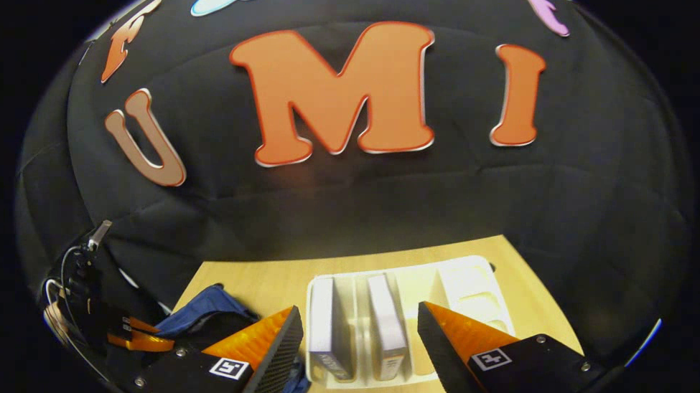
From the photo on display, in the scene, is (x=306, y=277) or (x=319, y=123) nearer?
(x=319, y=123)

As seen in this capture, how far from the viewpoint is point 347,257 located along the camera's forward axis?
69.6cm

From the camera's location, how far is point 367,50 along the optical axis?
333 millimetres

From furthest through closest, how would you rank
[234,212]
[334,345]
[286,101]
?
[234,212] → [286,101] → [334,345]

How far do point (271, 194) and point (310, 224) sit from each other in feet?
0.461

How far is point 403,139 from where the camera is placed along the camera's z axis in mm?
450

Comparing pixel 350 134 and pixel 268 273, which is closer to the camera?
pixel 350 134

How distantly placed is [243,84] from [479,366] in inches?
20.22

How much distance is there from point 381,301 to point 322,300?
8.8cm

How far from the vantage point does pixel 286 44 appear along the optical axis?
318 mm

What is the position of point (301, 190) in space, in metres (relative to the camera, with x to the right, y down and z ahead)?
(-0.112, -0.017, 0.530)

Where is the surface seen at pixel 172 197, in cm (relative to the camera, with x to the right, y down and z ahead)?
(-49.4, -0.6, 50.6)

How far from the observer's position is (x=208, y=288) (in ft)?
1.471

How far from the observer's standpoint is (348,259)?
0.688m

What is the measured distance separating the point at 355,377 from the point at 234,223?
54.4 cm

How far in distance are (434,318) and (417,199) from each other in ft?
1.536

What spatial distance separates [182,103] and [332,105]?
0.333 meters

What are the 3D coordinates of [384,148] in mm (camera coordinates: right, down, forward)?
(71, -114, 464)

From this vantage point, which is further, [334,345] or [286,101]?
[286,101]

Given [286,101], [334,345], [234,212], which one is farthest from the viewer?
[234,212]

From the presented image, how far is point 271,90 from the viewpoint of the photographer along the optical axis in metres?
0.374

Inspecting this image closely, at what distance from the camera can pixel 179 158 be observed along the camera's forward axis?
0.428 m

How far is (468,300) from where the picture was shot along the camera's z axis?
0.336 meters
